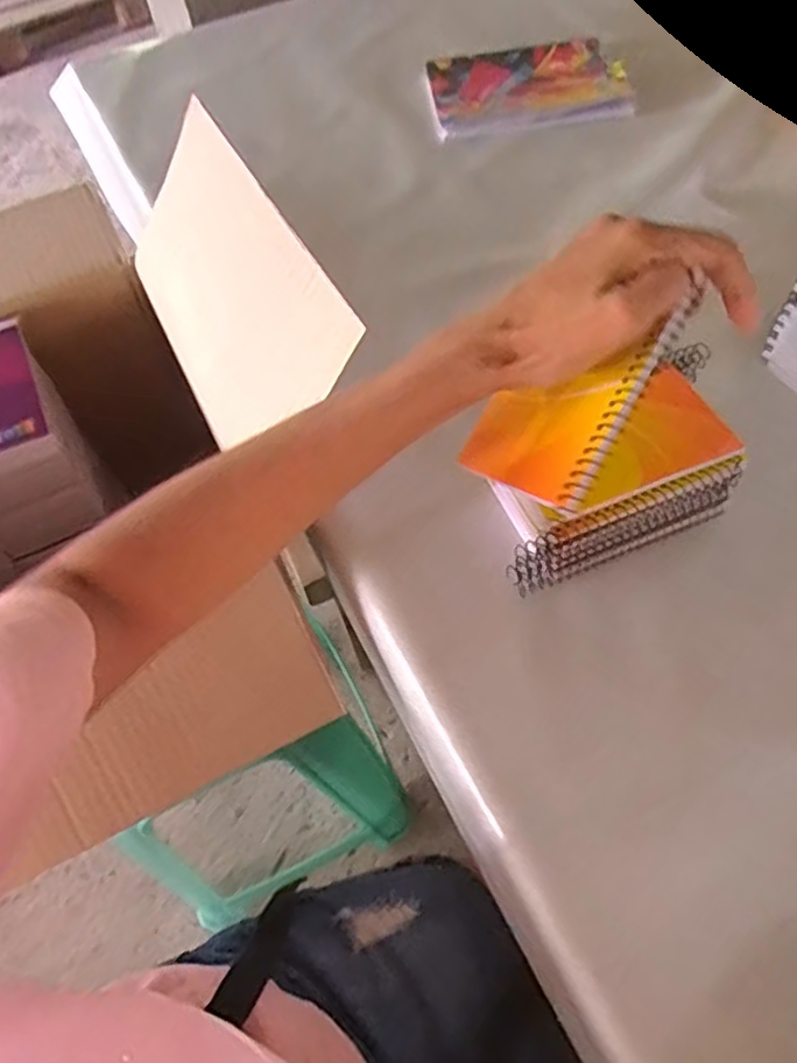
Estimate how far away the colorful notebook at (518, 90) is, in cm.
71.8
